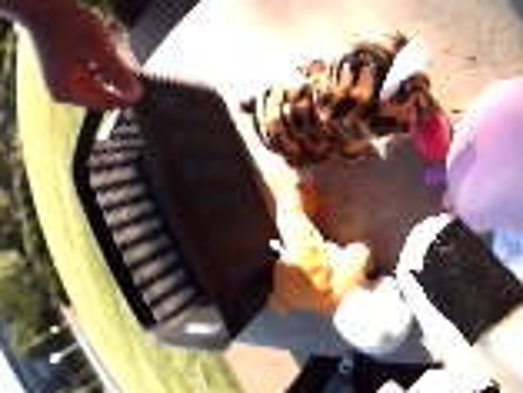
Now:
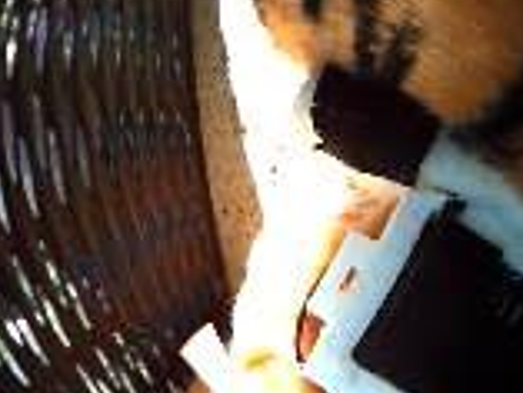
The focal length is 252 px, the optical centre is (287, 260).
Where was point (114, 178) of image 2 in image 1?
[244, 209]
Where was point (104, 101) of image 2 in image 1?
[237, 189]
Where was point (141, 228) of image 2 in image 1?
[253, 224]
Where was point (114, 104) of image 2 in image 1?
[239, 190]
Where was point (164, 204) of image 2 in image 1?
[258, 217]
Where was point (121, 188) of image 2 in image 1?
[246, 212]
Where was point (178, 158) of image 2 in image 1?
[258, 203]
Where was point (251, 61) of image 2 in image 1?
[273, 167]
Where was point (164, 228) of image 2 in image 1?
[259, 225]
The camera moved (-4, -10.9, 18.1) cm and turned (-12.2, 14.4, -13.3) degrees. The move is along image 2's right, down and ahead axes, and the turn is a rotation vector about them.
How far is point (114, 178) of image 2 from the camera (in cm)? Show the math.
In image 1: (244, 209)
Lens distortion: too large to triangulate
Estimated depth ≈ 6.9 cm
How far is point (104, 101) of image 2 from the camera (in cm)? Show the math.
In image 1: (237, 189)
Lens distortion: too large to triangulate
Estimated depth ≈ 5.9 cm
